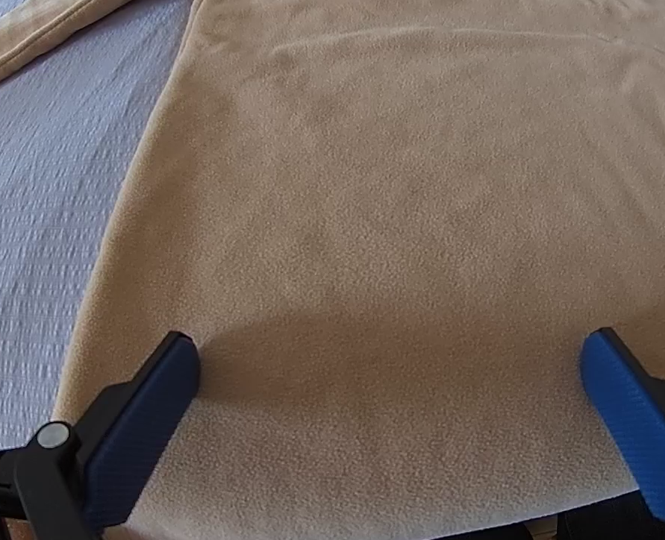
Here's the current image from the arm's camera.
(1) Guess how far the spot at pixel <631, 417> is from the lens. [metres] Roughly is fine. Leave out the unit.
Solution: 0.07
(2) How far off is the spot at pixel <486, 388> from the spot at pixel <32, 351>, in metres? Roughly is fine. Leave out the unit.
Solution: 0.13
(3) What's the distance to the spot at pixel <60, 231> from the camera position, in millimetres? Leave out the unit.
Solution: 142
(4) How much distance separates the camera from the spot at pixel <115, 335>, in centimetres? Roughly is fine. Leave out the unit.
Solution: 11
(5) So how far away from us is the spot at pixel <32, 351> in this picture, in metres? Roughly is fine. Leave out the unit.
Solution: 0.12
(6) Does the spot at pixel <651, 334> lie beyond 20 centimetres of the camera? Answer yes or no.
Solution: no
